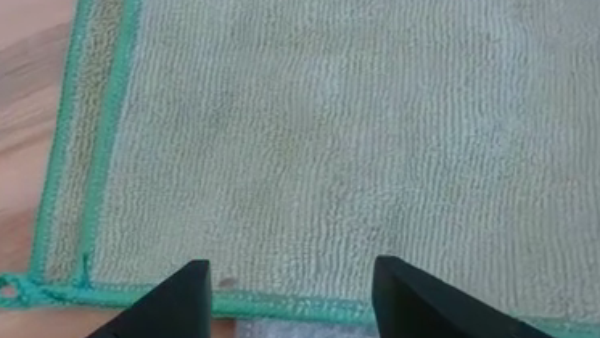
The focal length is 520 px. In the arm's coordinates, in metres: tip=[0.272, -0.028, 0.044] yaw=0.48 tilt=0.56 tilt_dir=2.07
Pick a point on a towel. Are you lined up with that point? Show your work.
Towel: pixel (385, 73)
Spot straight below the gripper: (277, 287)
Offset right in the image ≈ 0.038 m
Offset up in the image ≈ 0.071 m
Image right, in the arm's axes = (cos(yaw), sin(yaw)) = (cos(0.48), sin(0.48)) = (0.887, 0.462)
Image up, in the arm's axes = (-sin(yaw), cos(yaw)) = (-0.462, 0.887)
Move = offset right × image right + offset up × image up = 0.038 × (0.887, 0.462) + 0.071 × (-0.462, 0.887) = (0.001, 0.081) m
New position = tip + move = (0.272, -0.028) + (0.001, 0.081) = (0.273, 0.053) m
Distance to move = √(0.001² + 0.081²) = 0.081 m
Lined up (within 0.02 m)? 0.081 ≥ 0.02, so no
